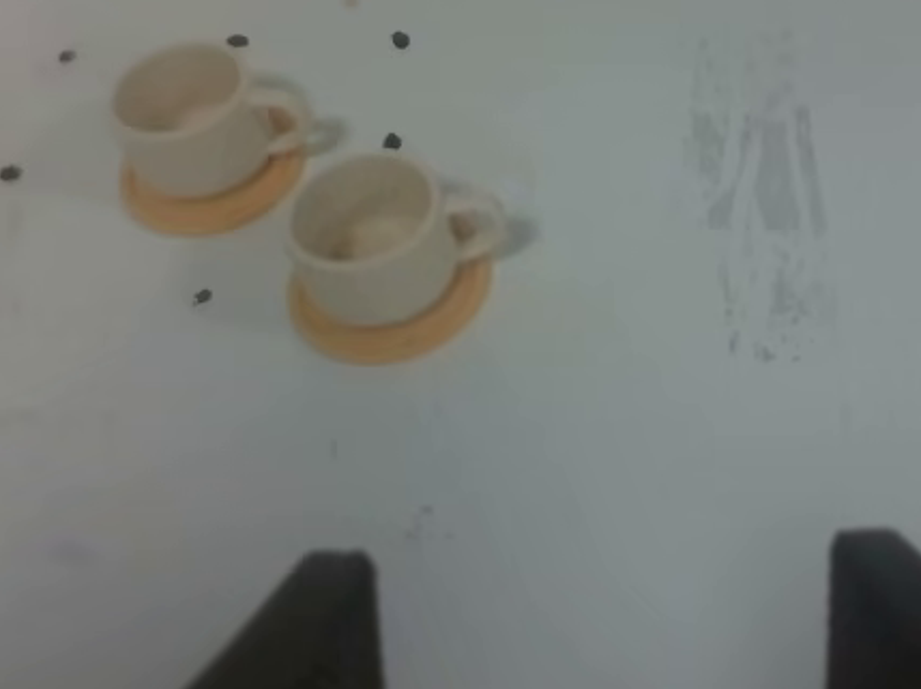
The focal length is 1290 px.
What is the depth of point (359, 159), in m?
0.458
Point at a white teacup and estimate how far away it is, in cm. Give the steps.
Pixel: (344, 237)
Opposite edges: (309, 298), (439, 183)
Size in the image = √((439 - 309)² + (298 - 183)²) = 174 px
True size ≈ 5.9 cm
Depth = focal length × true size / size in the image = 1290 × 5.9 / 174 = 43.7 cm
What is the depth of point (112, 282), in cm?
48.7
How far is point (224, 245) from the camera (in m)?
0.493
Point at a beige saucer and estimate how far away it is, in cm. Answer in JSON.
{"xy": [211, 215], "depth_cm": 49.7}
